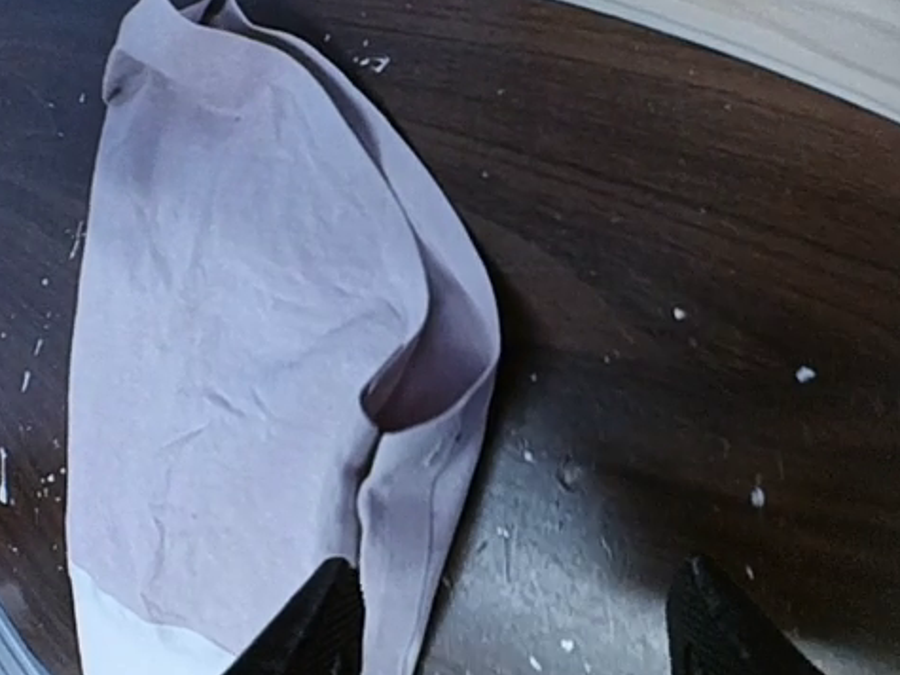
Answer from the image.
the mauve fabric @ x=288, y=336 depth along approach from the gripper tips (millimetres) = 74
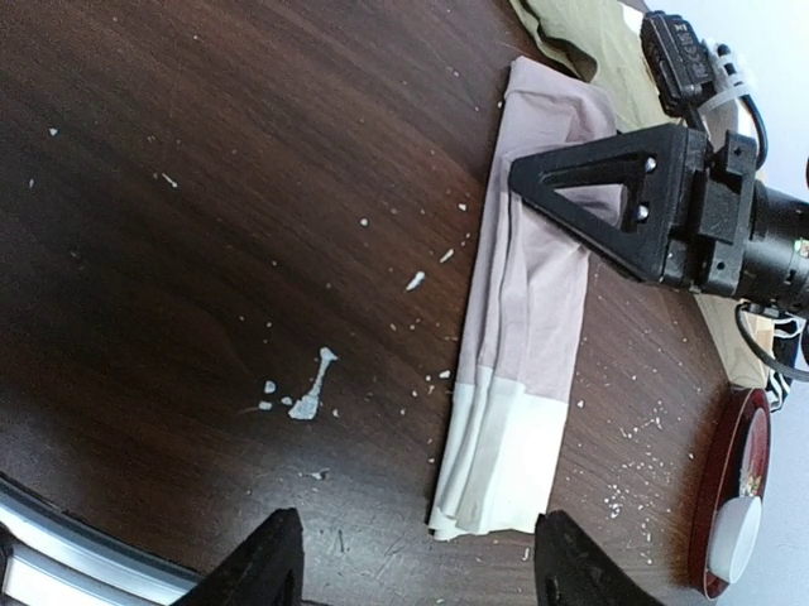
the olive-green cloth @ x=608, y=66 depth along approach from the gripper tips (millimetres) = 318
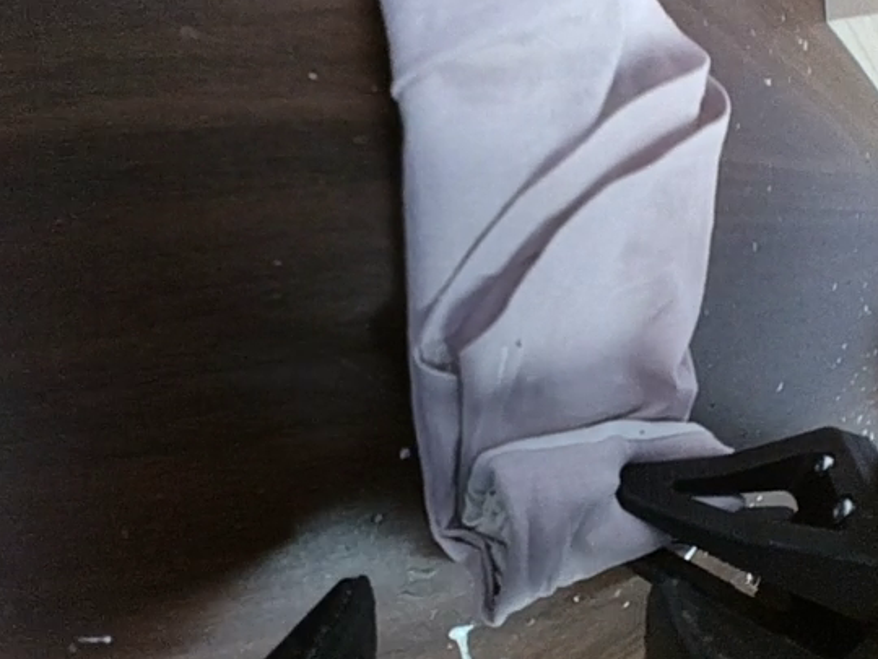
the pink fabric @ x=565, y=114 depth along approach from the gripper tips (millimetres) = 73
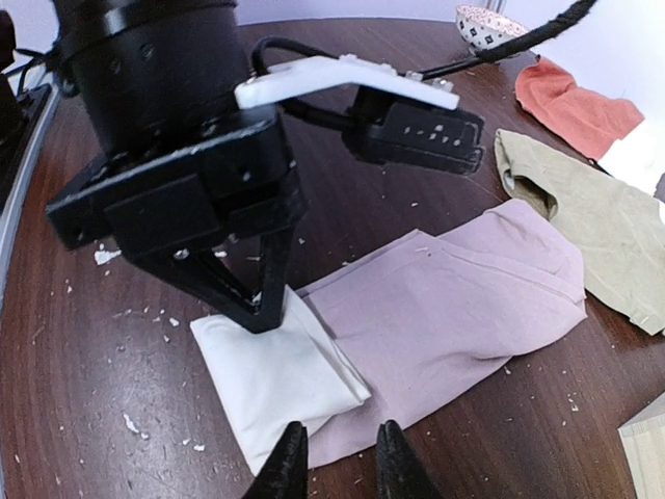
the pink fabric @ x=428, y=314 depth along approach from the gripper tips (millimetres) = 84
